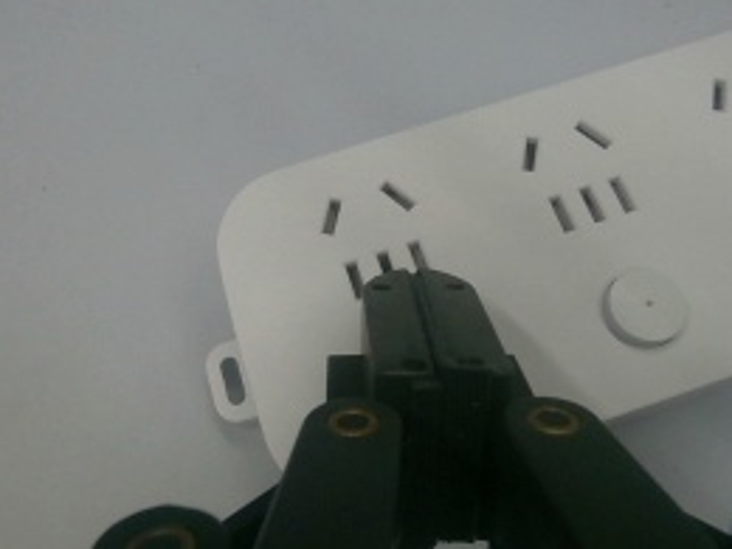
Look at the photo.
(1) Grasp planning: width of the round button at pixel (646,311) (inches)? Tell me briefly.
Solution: Around 0.5 in across.
